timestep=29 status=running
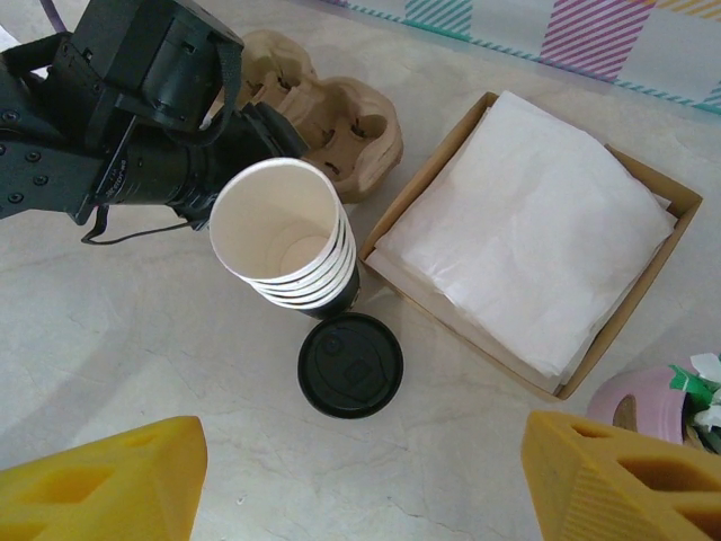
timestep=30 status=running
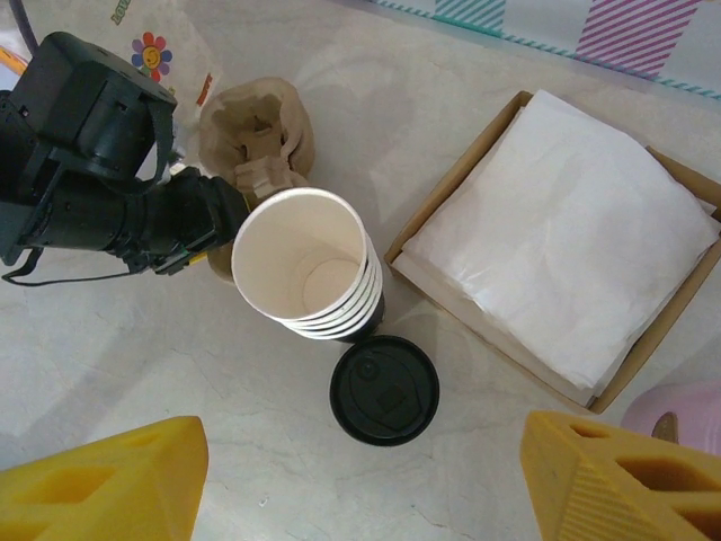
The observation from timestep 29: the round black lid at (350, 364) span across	8.7 cm
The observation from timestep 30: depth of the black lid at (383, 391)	34.8 cm
